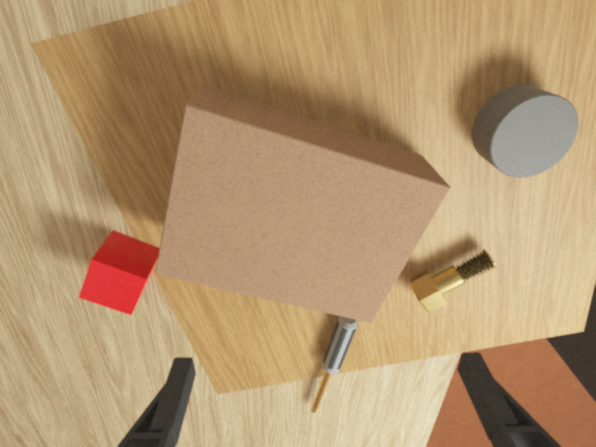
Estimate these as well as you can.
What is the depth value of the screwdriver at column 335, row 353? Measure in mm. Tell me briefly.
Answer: About 381 millimetres from the camera.
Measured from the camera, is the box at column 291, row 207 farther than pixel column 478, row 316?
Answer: No.
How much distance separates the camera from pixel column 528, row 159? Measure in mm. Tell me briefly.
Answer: Close to 268 millimetres.
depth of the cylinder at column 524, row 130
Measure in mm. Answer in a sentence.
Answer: It's roughly 257 millimetres from the lens.
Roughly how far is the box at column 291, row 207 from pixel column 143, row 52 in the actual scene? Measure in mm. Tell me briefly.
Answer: Roughly 144 millimetres.
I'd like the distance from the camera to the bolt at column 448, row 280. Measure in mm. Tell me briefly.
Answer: Roughly 334 millimetres from the viewpoint.
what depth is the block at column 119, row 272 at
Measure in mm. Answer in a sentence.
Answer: It's roughly 293 millimetres from the lens.
